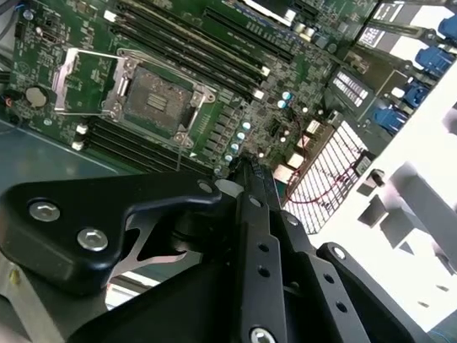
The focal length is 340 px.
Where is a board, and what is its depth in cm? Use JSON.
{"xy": [265, 72], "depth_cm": 30.3}
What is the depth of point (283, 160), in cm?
34.9
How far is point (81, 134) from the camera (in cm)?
34.5
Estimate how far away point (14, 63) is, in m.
0.33
